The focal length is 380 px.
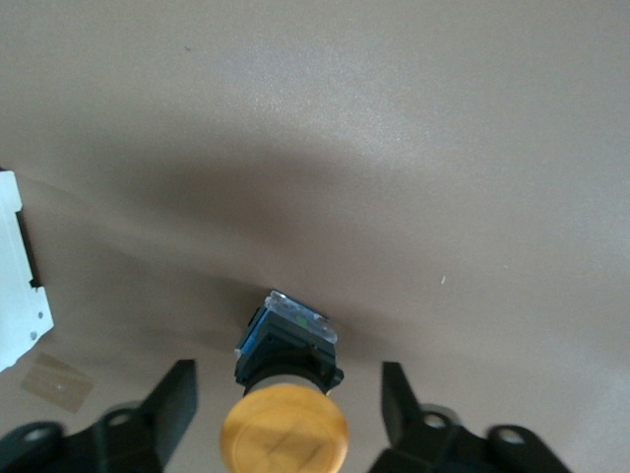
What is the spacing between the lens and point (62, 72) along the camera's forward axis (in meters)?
0.153

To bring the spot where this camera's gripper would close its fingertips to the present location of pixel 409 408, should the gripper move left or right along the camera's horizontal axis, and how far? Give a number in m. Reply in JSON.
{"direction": "right", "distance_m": 0.040}

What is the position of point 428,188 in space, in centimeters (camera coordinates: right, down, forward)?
(5.1, -2.3, 17.6)

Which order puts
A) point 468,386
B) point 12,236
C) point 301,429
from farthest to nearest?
point 468,386 > point 12,236 > point 301,429

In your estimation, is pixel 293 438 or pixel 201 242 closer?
pixel 293 438

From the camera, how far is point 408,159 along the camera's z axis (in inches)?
6.77

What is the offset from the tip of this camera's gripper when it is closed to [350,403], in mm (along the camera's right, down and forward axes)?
(28, 28, 37)

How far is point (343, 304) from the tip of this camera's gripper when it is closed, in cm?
4.3

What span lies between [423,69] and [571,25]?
67mm

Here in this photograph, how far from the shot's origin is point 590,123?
0.571ft

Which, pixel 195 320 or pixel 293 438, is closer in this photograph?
pixel 293 438

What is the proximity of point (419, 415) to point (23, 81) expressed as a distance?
0.636 ft

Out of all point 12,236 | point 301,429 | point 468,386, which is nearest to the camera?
point 301,429

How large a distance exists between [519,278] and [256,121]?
0.148 meters

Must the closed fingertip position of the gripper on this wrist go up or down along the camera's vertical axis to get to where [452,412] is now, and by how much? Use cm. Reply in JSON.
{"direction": "down", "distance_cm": 3.3}

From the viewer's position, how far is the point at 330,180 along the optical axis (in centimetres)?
17.2

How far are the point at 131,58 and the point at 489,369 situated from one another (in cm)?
22.5

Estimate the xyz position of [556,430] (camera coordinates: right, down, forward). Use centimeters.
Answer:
(13.6, 10.9, 21.5)

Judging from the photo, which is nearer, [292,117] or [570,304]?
[292,117]

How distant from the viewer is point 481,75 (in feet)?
0.543

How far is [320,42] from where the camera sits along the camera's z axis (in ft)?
0.517

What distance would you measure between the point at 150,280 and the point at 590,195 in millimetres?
214

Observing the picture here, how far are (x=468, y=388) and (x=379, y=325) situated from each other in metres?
0.064

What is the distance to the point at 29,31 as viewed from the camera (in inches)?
5.86

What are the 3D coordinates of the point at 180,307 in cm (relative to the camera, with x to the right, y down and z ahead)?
(-6.5, 3.3, 18.1)

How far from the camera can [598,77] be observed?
0.556 feet

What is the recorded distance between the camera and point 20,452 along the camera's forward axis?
9.5 cm
